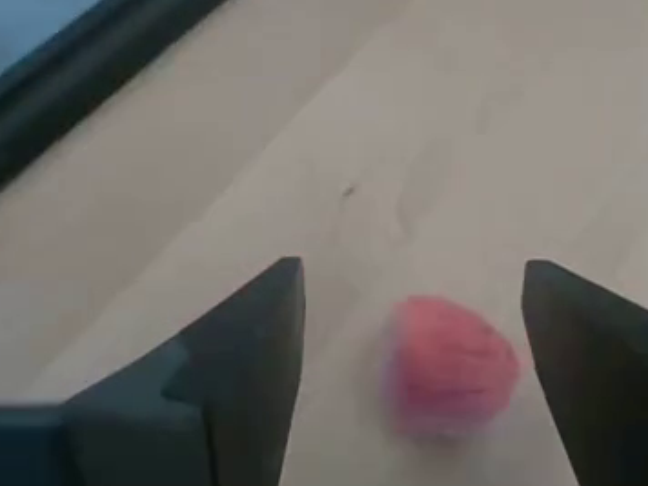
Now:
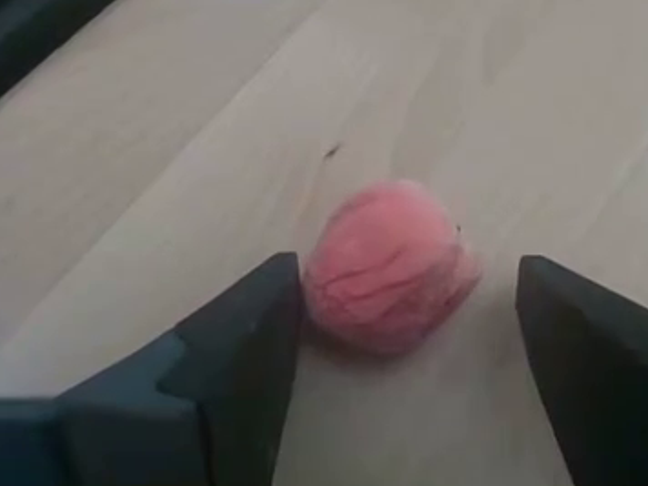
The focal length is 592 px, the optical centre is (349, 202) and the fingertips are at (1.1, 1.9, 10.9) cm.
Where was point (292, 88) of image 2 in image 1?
[322, 131]
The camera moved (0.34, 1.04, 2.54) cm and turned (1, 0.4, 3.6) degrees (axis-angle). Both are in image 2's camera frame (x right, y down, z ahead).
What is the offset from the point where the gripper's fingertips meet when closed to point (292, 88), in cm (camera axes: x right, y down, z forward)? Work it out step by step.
Match in image 1: (322, 131)
Lens distortion: small
Without the rotation = (322, 131) rotated by (-1, -0.4, -3.6) degrees = (314, 143)
Parallax in y = 143 - 88 = 55 px
Pixels from centre = 143 - 202 = -59 px
Depth = (focal length * move down - pixels from centre * move ahead) / parallax = (592 * 1.04 - (-59) * 2.54) / 55 = (615.68 - (-149.86)) / 55 = 765.54 / 55 = 13.9 cm
Right of the camera = (x - centre x) * depth / focal length = (292 - 349) * 13.9 / 592 = -1.3 cm
Down from the camera = (y - centre y) * depth / focal length = (88 - 202) * 13.9 / 592 = -2.7 cm
From the fingertips = (right, down, depth) - fingertips = (-1.3, -2.7, 13.9) - (1.1, 1.9, 10.9) = (-2.4, -4.6, 3.0) cm
Between the fingers? no
